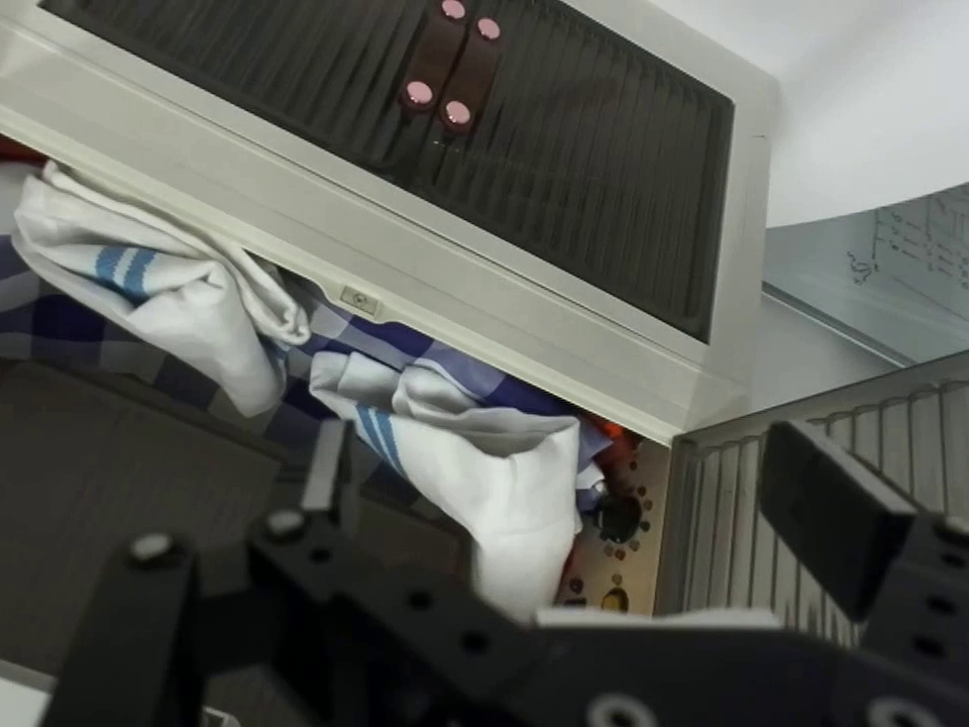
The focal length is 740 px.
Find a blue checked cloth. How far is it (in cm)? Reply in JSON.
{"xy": [10, 316], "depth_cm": 43.7}
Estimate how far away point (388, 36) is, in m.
0.412
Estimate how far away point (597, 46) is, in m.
0.471
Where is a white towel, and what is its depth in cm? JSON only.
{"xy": [177, 286], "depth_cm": 34.3}
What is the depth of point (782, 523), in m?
0.152
